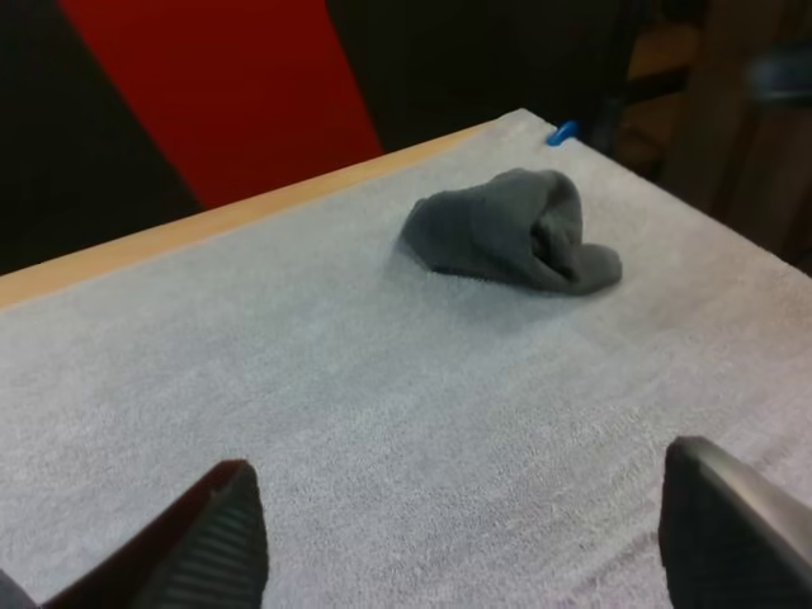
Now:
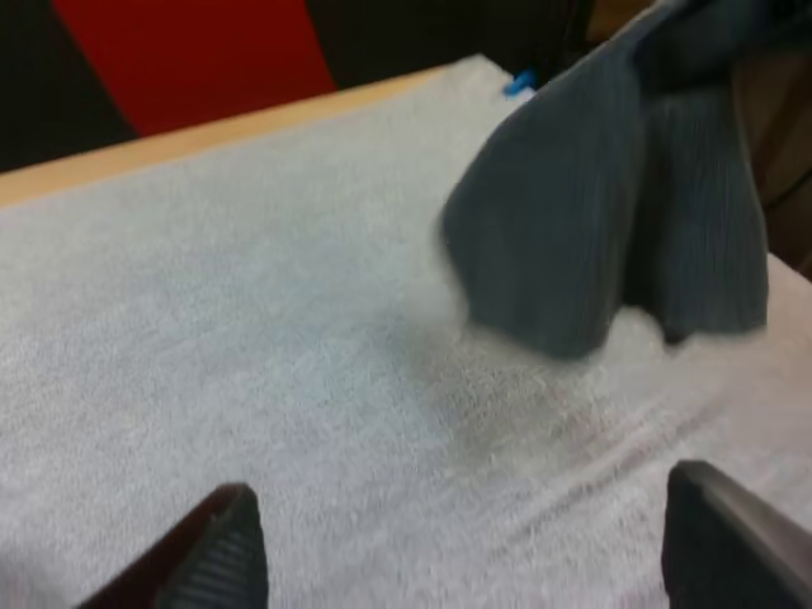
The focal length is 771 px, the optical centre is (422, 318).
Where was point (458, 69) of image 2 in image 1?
[501, 123]
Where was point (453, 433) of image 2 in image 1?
[513, 483]
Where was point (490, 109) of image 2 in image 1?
[534, 159]
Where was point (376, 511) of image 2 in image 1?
[440, 565]
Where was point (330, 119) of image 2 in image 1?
[380, 180]
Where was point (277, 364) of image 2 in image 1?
[338, 421]
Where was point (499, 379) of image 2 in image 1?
[556, 428]
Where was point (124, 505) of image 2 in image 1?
hidden
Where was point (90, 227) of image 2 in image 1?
[160, 297]
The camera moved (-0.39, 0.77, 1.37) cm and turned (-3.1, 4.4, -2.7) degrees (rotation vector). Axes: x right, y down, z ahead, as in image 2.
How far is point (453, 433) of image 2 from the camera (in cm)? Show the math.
Match in image 1: (513, 483)
Lens distortion: small
Corrected for the turn = (513, 483) rotated by (3.1, -4.4, 2.7) degrees = (446, 442)
Parallax in y = 442 - 433 = 9 px, too small to triangulate
Depth by eye ≈ 48.5 cm
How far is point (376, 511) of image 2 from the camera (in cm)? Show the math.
Match in image 1: (440, 565)
Lens distortion: small
Corrected for the turn = (440, 565) rotated by (3.1, -4.4, 2.7) degrees = (370, 519)
Parallax in y = 519 - 511 = 8 px, too small to triangulate
Depth by eye ≈ 44.0 cm
